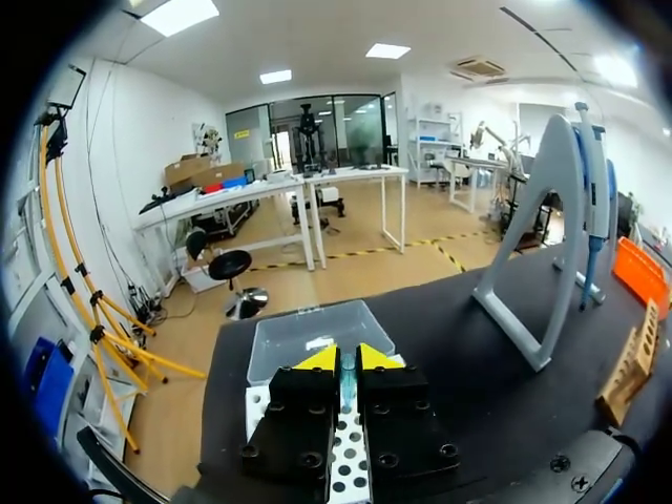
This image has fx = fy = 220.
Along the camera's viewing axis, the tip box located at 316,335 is 0.25 metres out.
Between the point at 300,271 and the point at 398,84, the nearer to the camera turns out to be the point at 300,271.
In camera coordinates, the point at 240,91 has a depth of 3.39 metres.
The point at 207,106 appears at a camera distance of 2.95 metres.
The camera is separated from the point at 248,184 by 1.62 metres.
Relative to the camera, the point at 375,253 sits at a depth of 2.02 metres.
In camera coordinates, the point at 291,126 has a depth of 4.60 metres.
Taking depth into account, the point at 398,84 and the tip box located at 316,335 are 5.14 metres apart.
